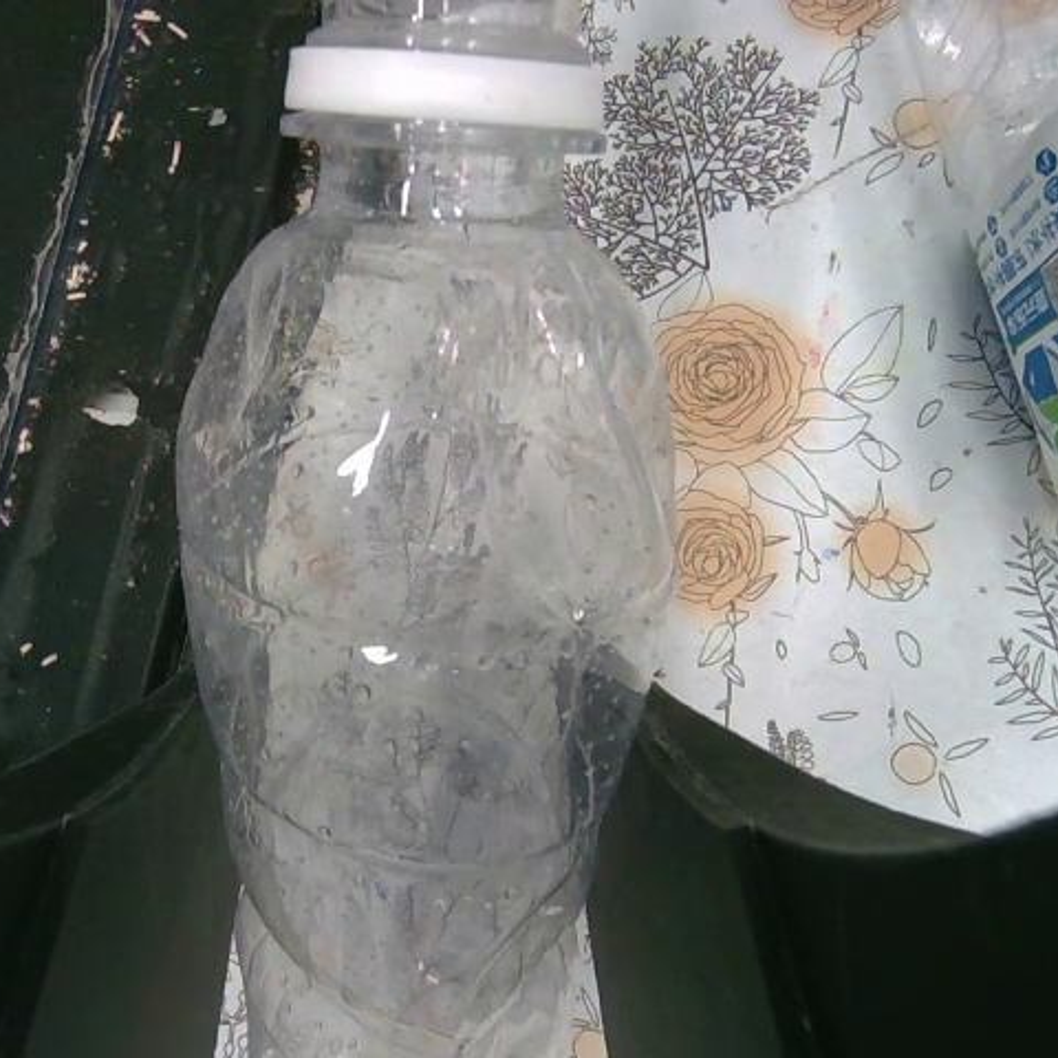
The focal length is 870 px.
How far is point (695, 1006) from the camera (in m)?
0.077
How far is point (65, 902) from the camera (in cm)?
6.6
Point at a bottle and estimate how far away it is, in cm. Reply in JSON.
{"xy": [426, 441], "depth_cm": 7.7}
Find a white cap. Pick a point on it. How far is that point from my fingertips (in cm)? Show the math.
Where the fingertips would meet: at (415, 650), depth ≈ 14.9 cm
White cap: at (351, 82), depth ≈ 7.5 cm
Forward = object depth − fingertip depth = 7.5 − 14.9 = -7.4 cm
Right of the fingertips ≈ -0.5 cm
Down from the fingertips ≈ -5.9 cm
Distance = √(forward² + right² + down²) = √((-7.4)² + (-0.5)² + (-5.9)²) = 9.5 cm
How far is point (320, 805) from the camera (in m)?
0.086
